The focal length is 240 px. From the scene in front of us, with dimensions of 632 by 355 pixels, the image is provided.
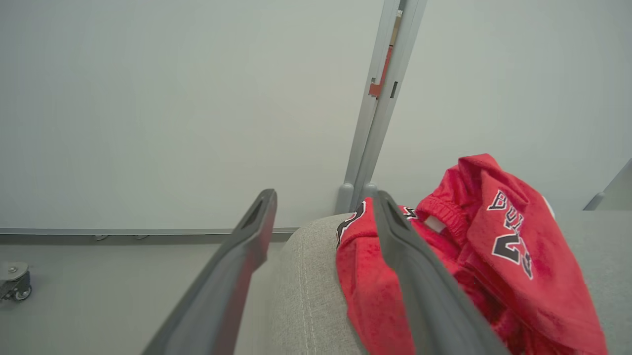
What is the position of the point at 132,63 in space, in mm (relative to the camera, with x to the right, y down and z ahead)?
(-335, -207, 429)

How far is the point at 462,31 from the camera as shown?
0.487 metres

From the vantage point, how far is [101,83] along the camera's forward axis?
0.436 metres

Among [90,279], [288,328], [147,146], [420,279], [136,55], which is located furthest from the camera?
[90,279]

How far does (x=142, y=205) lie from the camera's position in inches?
23.22

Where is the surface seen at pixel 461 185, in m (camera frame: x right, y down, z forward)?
(0.141, 0.008, 0.232)

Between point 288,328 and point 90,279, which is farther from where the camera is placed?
point 90,279

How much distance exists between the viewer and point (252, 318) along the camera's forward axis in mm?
551

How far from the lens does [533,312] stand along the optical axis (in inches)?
5.13

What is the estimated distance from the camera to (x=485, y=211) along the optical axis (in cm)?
17.6

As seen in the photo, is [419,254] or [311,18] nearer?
[419,254]

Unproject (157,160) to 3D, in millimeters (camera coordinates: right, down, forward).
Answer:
(-355, -36, 536)

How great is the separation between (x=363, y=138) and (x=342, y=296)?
41.5 cm

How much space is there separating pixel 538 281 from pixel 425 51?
0.495 m

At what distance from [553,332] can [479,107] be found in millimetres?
596

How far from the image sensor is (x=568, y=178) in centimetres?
77.4

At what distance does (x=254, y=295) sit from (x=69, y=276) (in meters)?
0.457

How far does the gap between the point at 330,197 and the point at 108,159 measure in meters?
0.526

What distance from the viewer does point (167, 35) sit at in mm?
415

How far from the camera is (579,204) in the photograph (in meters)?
0.862

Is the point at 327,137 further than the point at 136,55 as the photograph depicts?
Yes

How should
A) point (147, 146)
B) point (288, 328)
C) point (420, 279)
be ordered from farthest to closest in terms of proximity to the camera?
point (147, 146)
point (288, 328)
point (420, 279)

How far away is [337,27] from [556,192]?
3.034ft
